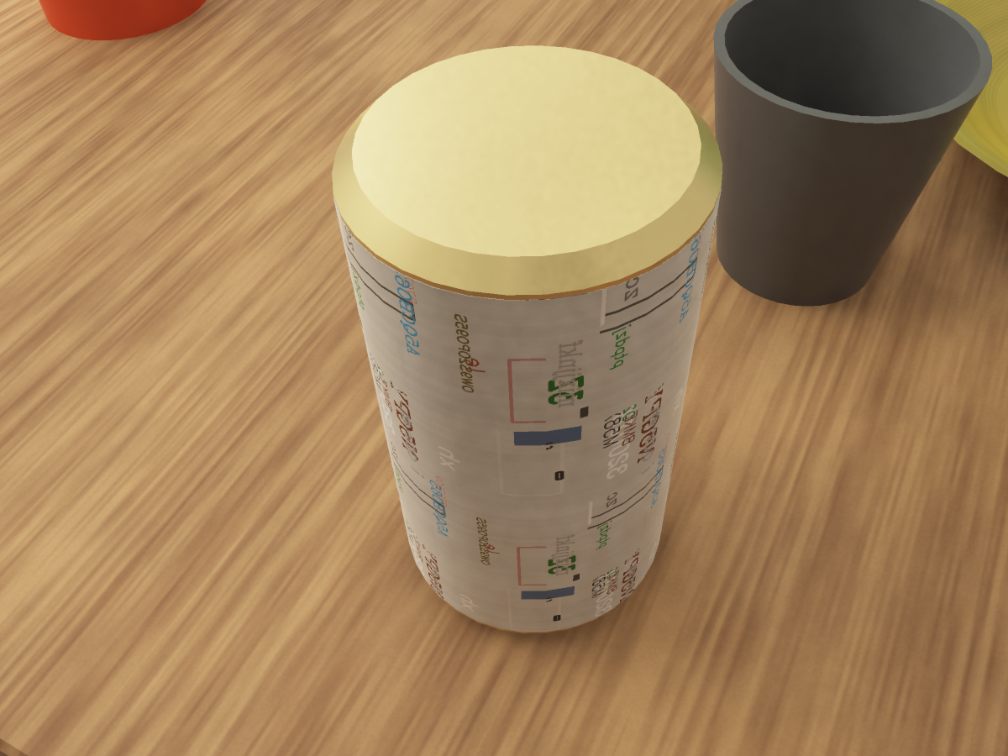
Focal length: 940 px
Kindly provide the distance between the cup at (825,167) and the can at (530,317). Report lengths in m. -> 0.14 m.
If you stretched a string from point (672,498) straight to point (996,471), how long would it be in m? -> 0.09 m.
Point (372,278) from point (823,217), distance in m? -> 0.16 m.
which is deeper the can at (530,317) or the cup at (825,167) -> The cup.
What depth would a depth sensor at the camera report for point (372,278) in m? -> 0.15 m.
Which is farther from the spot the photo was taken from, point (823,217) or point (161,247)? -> Point (161,247).
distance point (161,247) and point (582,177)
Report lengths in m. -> 0.22 m.
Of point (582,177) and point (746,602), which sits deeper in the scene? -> Point (746,602).
